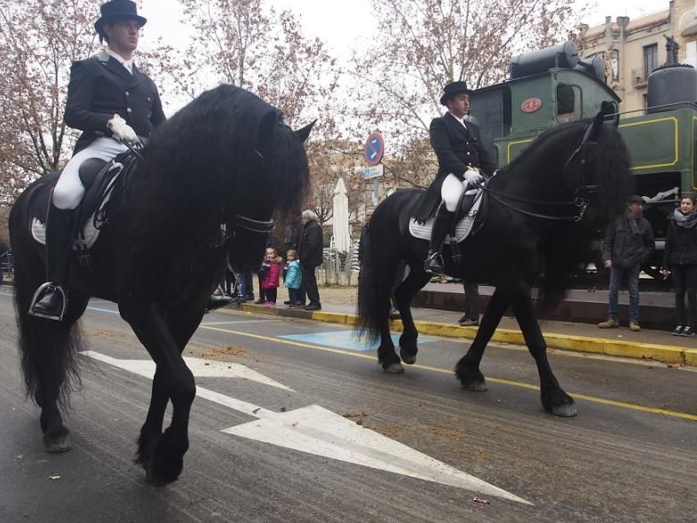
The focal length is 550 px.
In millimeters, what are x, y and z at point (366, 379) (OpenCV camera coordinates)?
(183, 1187, 5524)

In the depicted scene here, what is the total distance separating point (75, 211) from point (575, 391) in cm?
436

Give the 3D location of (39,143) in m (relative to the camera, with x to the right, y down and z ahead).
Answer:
(-13.53, -5.19, 24.83)

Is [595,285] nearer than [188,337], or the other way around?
[188,337]

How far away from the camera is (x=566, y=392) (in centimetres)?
454

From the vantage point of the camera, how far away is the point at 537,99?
935 centimetres

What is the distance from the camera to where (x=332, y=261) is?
18.7m

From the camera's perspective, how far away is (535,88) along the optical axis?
9364mm

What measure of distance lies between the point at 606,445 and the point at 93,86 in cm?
405

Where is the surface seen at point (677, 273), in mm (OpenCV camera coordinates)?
(4777, 181, 7770)

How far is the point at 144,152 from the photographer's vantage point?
9.97ft

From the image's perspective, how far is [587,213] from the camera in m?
4.36

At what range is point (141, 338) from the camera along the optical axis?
2885 millimetres

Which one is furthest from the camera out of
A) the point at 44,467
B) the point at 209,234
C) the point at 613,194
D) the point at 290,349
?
the point at 290,349

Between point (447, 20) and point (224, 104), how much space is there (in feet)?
65.4

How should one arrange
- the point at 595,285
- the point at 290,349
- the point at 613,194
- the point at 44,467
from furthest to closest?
the point at 595,285, the point at 290,349, the point at 613,194, the point at 44,467

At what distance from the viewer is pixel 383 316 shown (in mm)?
6261

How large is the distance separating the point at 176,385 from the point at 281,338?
5637 millimetres

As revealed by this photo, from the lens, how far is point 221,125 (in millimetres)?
2676

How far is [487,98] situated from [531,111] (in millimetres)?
1130

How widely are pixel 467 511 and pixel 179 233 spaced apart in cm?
195

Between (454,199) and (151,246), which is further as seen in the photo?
(454,199)
